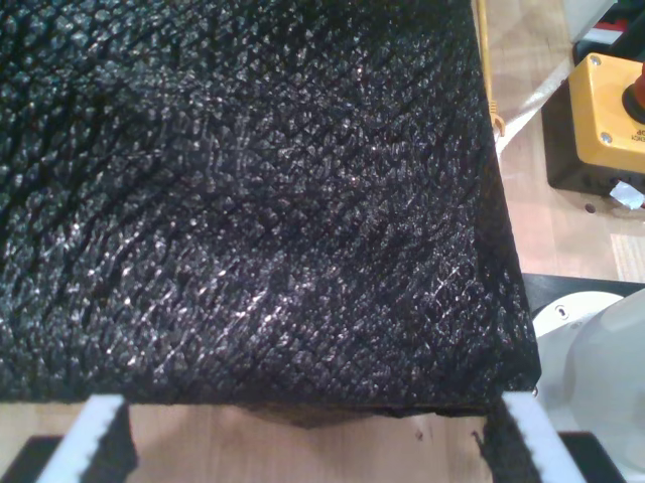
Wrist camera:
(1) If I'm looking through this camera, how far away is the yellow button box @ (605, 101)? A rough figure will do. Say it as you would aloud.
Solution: three hundred eighty millimetres
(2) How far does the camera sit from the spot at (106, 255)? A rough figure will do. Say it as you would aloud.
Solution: two hundred thirty-nine millimetres
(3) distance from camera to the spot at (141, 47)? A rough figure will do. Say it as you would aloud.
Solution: two hundred ninety millimetres
